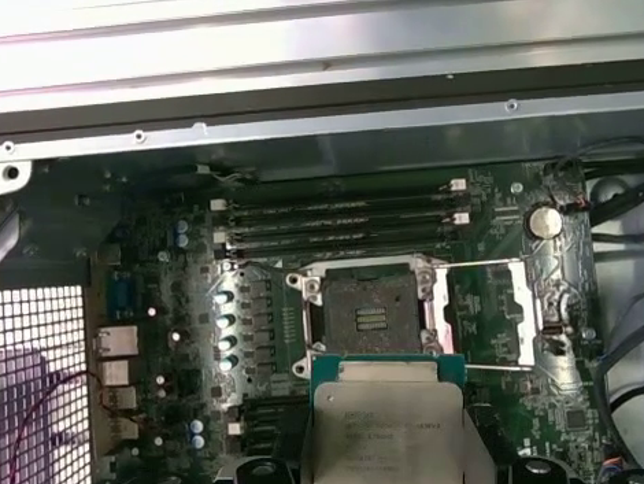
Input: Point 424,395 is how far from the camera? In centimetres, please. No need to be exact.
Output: 16 centimetres.
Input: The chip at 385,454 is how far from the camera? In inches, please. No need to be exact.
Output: 6 inches.
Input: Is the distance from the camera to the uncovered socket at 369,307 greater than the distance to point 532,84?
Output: Yep.
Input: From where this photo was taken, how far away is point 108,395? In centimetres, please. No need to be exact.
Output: 34 centimetres.
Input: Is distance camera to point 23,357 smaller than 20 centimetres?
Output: Nope.
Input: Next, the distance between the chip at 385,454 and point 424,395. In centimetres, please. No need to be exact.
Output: 2 centimetres.
